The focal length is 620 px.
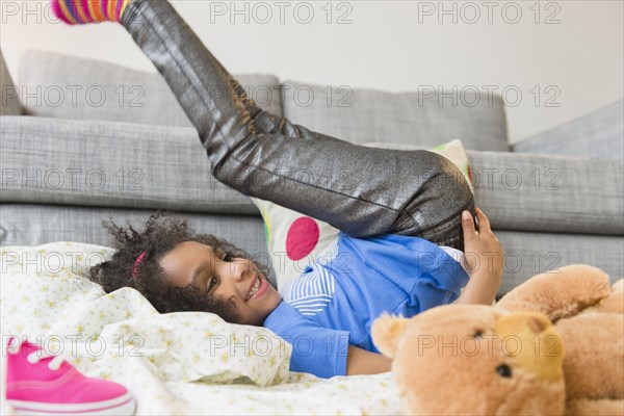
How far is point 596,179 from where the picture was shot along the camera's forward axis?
5.47ft

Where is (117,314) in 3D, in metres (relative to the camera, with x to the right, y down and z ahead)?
(-0.28, 0.16, 0.90)

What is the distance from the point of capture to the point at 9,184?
1366 millimetres

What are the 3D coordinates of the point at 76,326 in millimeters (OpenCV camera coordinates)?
(-327, 164, 856)

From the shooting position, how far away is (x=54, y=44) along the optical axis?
7.04 ft

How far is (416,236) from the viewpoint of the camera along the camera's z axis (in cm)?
111

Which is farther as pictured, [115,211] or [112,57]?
[112,57]

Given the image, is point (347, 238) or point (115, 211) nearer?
point (347, 238)

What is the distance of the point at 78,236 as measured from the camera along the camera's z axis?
4.65 ft

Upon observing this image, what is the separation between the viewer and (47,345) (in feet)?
2.47

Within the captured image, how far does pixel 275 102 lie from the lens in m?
2.05

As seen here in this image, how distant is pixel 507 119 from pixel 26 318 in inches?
83.8

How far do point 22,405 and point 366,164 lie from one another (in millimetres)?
684

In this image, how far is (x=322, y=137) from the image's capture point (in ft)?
4.32

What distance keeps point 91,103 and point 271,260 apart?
85 cm

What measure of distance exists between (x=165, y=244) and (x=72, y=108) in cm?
91

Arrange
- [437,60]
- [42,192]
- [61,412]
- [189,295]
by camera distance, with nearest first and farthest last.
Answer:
[61,412] < [189,295] < [42,192] < [437,60]

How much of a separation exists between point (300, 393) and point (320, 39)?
6.12ft

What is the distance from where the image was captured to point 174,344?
2.61 ft

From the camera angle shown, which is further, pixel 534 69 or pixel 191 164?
pixel 534 69

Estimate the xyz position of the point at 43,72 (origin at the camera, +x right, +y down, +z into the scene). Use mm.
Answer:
(-839, -424, 1924)

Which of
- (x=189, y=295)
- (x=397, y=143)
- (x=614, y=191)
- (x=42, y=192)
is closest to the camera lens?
(x=189, y=295)

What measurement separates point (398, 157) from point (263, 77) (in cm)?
108
